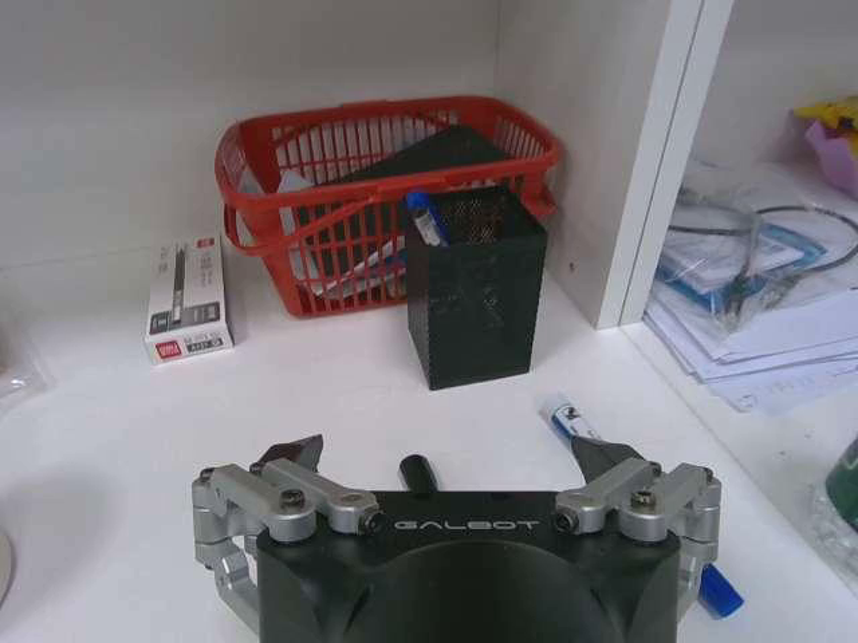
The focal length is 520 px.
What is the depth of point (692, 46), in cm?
27.3
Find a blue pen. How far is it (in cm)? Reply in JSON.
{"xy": [575, 422], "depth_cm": 30.3}
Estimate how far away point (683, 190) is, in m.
0.493
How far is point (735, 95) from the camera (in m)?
0.566
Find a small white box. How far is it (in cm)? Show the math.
Position in the image: (189, 302)
Endpoints: (149, 304), (224, 294)
Span in pixels = sqrt((224 - 149)^2 + (304 - 294)^2) = 76 px
Physical span ≈ 5.6 cm
Depth = focal length * physical span / span in pixels = 520 * 5.6 / 76 = 38.3 cm
